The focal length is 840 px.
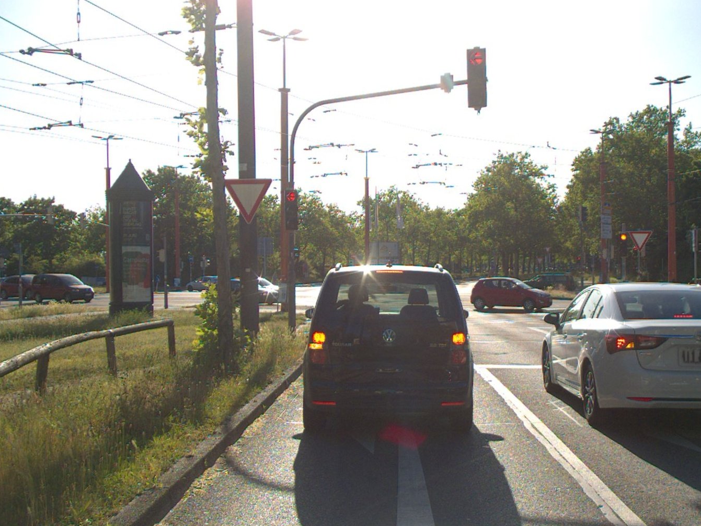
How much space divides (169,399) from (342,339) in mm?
1919

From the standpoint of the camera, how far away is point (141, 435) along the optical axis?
716 centimetres

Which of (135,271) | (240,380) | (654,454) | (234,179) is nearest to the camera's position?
(654,454)

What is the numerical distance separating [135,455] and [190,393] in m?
2.96

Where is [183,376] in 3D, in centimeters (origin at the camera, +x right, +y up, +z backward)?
(-205, -133, -1047)

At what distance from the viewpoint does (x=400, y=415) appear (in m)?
9.11

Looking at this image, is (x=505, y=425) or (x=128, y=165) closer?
(x=505, y=425)

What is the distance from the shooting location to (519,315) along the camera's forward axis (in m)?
35.3

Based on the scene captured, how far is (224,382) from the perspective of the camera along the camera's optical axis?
10.6 m

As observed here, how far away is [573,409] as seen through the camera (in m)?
9.90

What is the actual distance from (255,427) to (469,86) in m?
10.2

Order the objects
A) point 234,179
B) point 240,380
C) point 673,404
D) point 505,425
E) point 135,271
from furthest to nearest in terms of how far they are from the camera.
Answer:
point 135,271 > point 234,179 > point 240,380 > point 505,425 > point 673,404

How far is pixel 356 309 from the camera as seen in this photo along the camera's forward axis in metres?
9.71

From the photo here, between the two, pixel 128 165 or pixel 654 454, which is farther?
pixel 128 165

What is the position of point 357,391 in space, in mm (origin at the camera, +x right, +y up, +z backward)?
(68, -1153, -7927)

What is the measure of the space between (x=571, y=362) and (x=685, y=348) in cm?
220

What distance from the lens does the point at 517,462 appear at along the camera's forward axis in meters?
7.01

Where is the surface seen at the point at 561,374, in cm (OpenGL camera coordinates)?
(278, -140, -1099)

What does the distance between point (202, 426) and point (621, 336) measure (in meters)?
4.12

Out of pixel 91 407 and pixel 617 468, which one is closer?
pixel 617 468

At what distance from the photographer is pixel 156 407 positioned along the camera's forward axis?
832 centimetres

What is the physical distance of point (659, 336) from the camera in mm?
7966

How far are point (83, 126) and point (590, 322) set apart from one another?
1664 cm
